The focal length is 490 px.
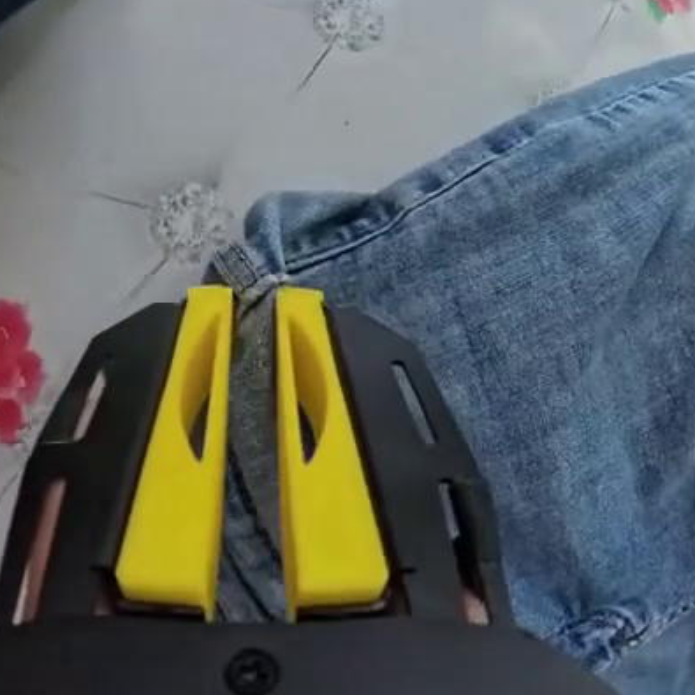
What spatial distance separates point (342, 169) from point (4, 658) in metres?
0.202

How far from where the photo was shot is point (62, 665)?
45 mm

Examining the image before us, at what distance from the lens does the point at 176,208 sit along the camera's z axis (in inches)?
7.50

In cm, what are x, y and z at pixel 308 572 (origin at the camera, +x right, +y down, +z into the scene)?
(-0.5, 3.2, 6.6)

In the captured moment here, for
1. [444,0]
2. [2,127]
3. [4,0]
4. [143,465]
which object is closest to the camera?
[143,465]

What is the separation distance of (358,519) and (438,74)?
0.691 ft

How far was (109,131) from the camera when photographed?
0.593 feet

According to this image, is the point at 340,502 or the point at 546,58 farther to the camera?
the point at 546,58

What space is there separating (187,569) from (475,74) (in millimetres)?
239

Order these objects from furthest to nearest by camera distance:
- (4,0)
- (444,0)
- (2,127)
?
1. (444,0)
2. (2,127)
3. (4,0)

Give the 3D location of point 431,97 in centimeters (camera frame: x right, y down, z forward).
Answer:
(4.3, -11.4, 21.2)

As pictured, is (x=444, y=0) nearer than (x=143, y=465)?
No

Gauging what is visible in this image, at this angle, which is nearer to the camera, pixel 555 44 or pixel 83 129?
pixel 83 129

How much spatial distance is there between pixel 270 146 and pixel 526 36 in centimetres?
15.3

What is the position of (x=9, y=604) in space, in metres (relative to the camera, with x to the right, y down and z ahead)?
(-0.045, 0.038, 0.054)

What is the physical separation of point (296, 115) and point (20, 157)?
0.409ft

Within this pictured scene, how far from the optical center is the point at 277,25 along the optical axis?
193 millimetres

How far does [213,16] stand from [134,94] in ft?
0.172

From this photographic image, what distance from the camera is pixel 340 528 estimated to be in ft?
0.239

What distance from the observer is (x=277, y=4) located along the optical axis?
0.192 metres

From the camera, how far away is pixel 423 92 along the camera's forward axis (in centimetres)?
21.1

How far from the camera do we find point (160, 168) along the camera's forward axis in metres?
0.187

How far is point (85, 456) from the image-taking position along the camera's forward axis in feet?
0.239
